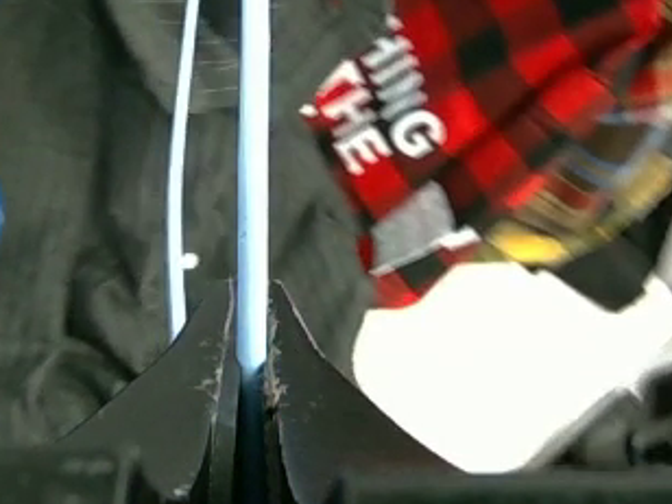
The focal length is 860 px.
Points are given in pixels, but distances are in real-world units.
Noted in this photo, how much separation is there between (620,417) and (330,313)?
305 millimetres

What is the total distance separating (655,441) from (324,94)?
1.182 ft

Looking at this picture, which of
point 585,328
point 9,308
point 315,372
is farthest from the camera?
point 585,328

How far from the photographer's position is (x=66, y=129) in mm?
520

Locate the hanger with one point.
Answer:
(249,105)

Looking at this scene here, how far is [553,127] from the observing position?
575mm

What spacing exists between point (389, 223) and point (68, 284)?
0.825 feet

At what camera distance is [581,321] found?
85.9cm

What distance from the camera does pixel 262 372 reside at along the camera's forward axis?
0.340 feet

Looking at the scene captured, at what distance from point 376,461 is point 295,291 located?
20.75 inches

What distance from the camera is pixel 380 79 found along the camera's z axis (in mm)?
642

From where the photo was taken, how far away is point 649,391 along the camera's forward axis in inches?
27.57

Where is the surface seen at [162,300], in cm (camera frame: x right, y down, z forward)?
(-11.7, 3.2, 56.6)

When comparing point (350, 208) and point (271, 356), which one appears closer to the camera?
point (271, 356)

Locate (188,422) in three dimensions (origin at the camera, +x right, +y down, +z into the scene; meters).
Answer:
(-0.015, 0.017, 0.086)

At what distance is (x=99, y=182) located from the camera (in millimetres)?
548

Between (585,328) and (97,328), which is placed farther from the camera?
(585,328)

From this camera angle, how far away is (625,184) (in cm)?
68.2
